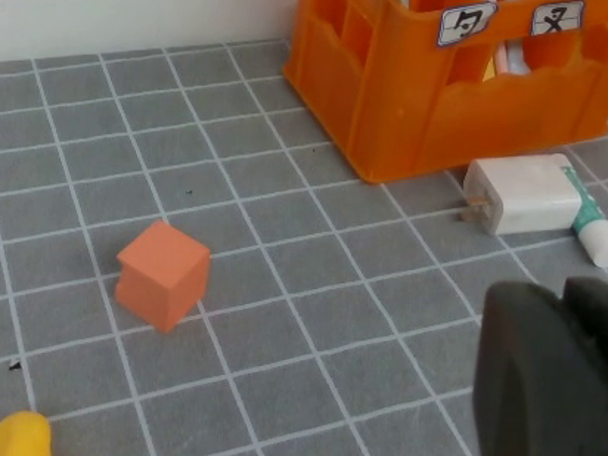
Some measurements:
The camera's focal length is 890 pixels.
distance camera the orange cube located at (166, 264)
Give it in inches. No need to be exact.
19 in.
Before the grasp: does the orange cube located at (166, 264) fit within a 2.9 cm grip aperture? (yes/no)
No.
